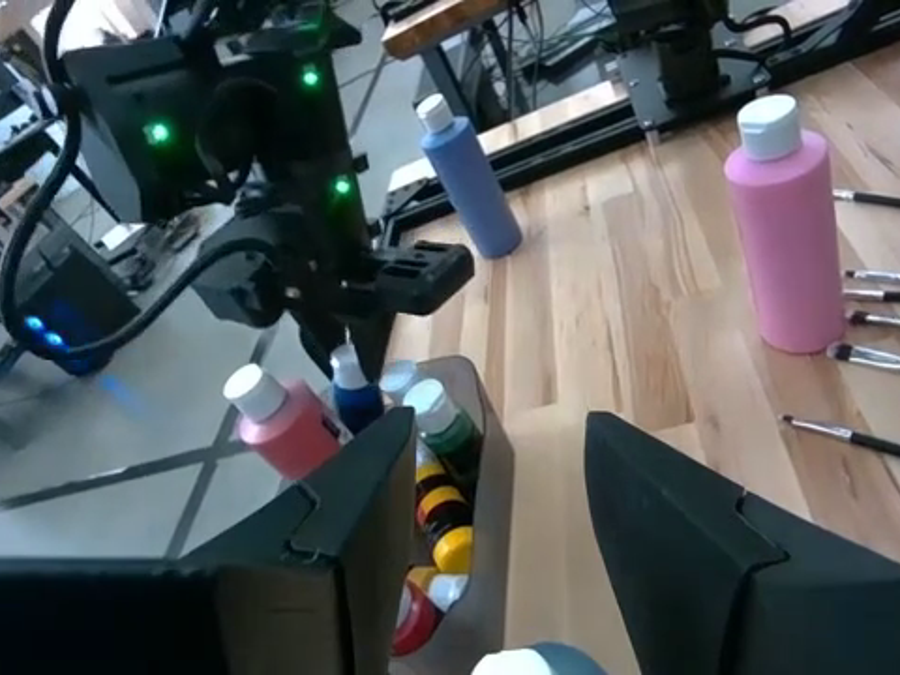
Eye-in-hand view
Exercise: find the lateral displacement from the fingertips to the pink paint bottle seen at (775, 169).

right: 157 mm

With 320 mm more along my pointing direction, would I still be short of the white cap seen at (767, 119)?

no

In this picture, how far from the camera is the pink paint bottle seen at (775, 169)?

309 mm

Figure out whether the white cap seen at (767, 119) lies left or right of the hand.

right

What vertical correction in the tool frame aligns the tool tip with the pink paint bottle seen at (775, 169)?

up: 33 mm

